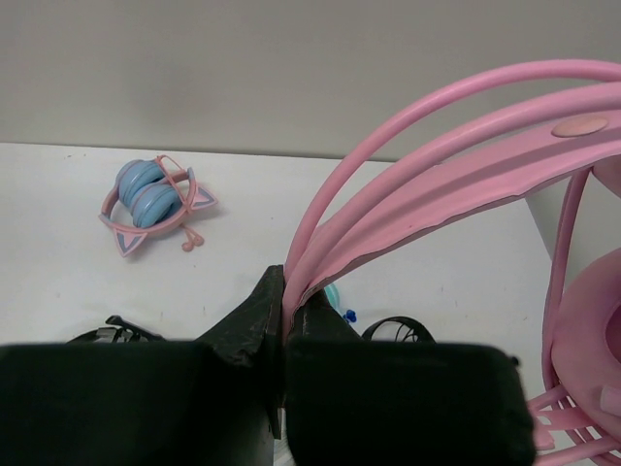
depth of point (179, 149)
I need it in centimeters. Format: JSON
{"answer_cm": 73.3}
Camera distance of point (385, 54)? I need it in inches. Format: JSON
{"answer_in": 23.0}
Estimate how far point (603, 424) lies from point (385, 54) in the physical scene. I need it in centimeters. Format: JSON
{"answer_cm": 56.0}
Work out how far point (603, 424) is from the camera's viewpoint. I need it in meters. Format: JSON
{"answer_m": 0.153}
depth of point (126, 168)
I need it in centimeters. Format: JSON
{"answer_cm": 61.1}
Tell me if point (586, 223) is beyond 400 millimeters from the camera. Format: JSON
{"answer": true}
